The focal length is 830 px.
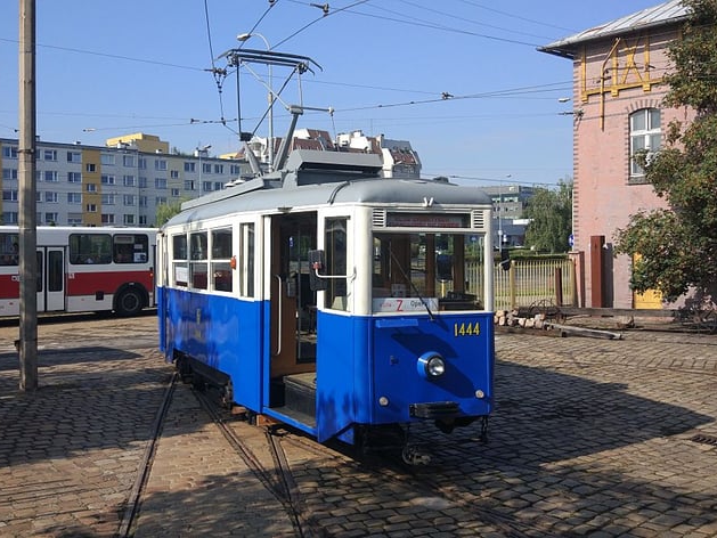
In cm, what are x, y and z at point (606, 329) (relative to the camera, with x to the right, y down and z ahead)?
(642, 158, 2153)

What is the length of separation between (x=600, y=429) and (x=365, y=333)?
410 centimetres

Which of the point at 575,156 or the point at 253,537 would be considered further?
the point at 575,156

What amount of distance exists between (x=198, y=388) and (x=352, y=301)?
229 inches

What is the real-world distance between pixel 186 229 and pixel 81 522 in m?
6.07

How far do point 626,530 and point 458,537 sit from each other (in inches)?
51.6

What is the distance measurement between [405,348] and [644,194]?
19836 millimetres

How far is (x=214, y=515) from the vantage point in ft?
21.4

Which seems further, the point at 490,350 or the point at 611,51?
the point at 611,51

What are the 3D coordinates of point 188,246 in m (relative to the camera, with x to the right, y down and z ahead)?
(-2.44, -0.32, 11.80)

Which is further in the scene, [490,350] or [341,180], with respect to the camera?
[341,180]

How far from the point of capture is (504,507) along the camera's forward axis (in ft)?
22.3

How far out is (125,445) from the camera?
29.6ft

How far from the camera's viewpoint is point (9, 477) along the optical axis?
7.63 metres

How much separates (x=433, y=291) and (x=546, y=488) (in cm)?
204

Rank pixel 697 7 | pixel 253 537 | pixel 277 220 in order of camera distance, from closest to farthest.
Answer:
pixel 253 537 < pixel 277 220 < pixel 697 7

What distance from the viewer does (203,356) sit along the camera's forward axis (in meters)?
11.1

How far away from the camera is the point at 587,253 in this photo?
2666 centimetres

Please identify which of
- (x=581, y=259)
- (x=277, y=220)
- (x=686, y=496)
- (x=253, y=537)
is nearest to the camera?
(x=253, y=537)

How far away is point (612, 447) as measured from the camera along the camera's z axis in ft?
29.9

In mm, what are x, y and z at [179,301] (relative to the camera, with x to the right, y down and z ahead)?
(-2727, 495, 12538)

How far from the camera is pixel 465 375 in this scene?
772cm

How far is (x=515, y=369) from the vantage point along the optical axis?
15.2m
